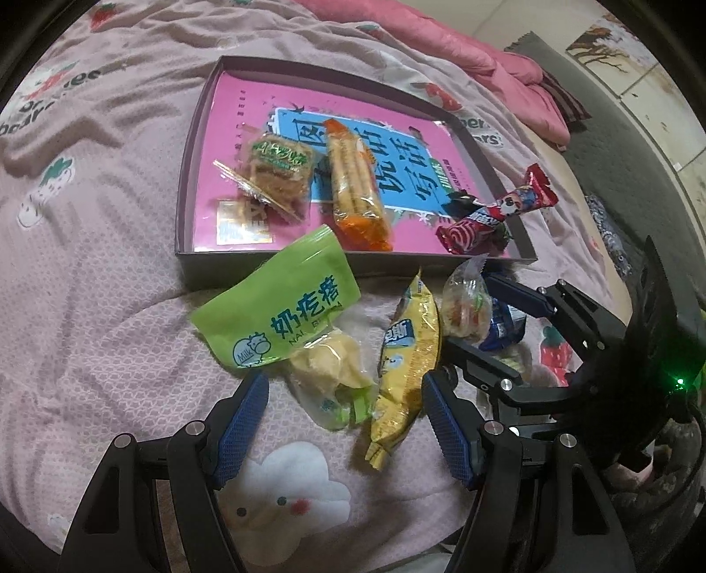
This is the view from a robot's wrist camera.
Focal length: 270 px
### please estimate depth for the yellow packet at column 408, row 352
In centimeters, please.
About 14.3 centimeters from the camera.

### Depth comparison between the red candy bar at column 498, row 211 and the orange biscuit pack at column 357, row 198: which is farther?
Probably the red candy bar.

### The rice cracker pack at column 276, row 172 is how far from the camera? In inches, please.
It's roughly 5.3 inches from the lens.

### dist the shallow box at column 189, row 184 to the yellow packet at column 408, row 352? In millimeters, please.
Approximately 151 millimeters.

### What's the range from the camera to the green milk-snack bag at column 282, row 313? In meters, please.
0.115 meters, roughly.

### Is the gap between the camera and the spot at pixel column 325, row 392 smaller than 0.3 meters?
yes

